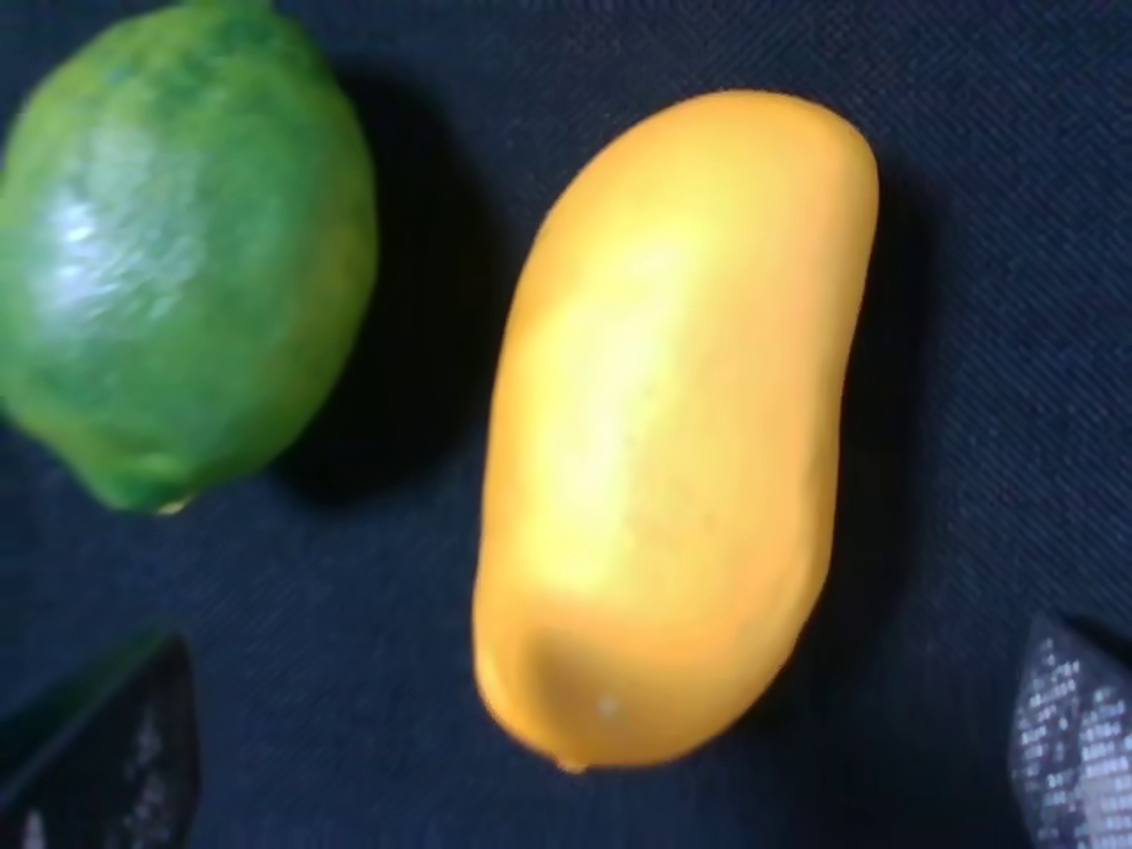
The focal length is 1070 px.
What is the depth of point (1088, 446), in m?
0.210
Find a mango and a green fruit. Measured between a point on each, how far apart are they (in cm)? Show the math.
Mango: pixel (673, 427), depth ≈ 16.5 cm
Green fruit: pixel (179, 248), depth ≈ 17.2 cm
Offset across the image ≈ 8.3 cm
Depth offset = 17.2 − 16.5 = 0.7 cm
Straight-line distance = √(offset across the image² + depth offset²) = √(8.3² + 0.7²) = 8.3 cm
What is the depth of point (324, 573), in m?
0.233
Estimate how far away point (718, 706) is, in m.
0.173
